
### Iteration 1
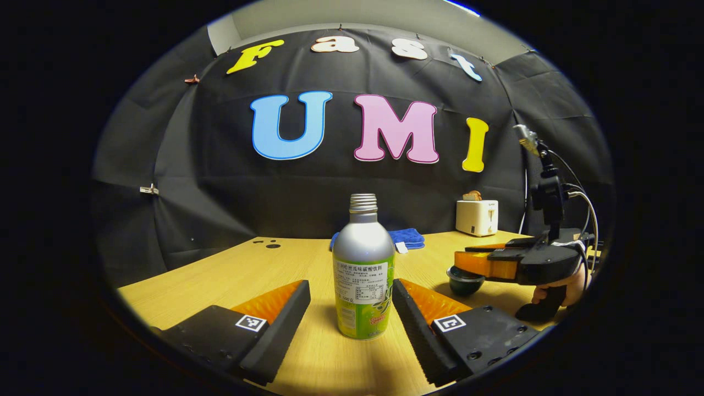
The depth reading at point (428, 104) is 527 mm.
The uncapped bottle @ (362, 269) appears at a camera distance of 126 mm.
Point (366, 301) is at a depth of 129 mm.

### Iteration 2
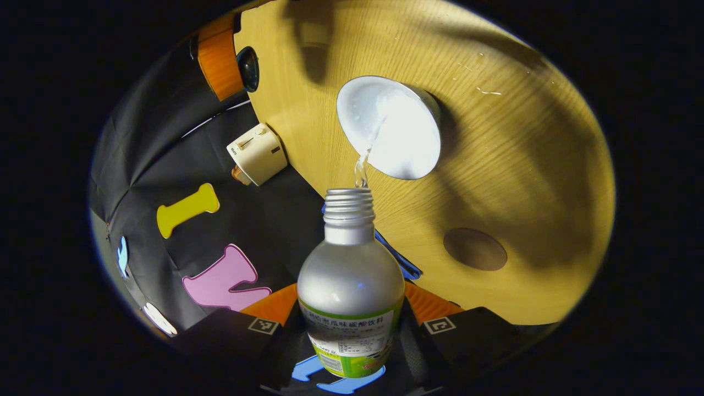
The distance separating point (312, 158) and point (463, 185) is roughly 340 mm.
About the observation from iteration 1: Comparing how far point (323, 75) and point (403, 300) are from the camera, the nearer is point (403, 300).

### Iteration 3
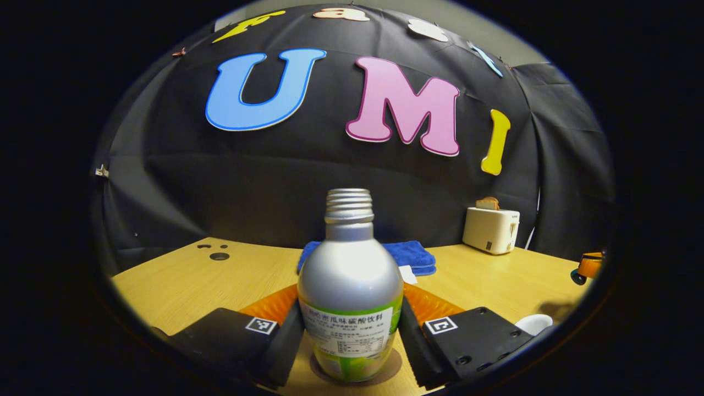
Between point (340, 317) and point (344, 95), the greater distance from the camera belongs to point (344, 95).
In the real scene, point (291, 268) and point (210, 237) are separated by 327 mm, point to point.

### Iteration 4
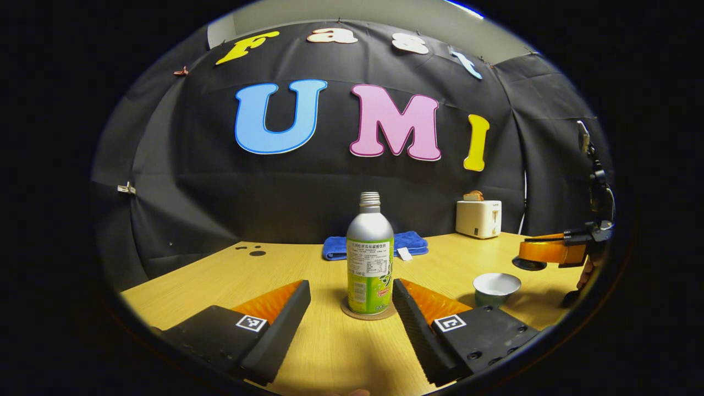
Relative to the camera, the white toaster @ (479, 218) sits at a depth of 514 mm.
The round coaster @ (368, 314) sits 181 mm from the camera.
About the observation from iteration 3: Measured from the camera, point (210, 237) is 411 mm away.
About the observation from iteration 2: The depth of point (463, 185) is 137 mm.
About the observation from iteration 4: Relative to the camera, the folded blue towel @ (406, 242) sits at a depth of 482 mm.
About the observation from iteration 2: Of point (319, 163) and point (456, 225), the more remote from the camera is point (319, 163).
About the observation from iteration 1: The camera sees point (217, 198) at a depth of 539 mm.
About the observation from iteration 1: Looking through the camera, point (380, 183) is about 598 mm away.
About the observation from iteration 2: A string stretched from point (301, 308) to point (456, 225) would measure 191 mm.
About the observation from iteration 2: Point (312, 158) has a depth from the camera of 398 mm.
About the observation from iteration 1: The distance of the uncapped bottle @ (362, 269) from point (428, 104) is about 685 mm.
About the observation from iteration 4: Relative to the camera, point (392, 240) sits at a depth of 187 mm.
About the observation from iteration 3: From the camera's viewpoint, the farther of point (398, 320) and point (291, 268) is point (291, 268).
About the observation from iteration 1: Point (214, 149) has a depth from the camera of 497 mm.
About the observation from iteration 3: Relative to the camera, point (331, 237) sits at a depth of 88 mm.
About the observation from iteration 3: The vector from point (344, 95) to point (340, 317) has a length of 417 mm.
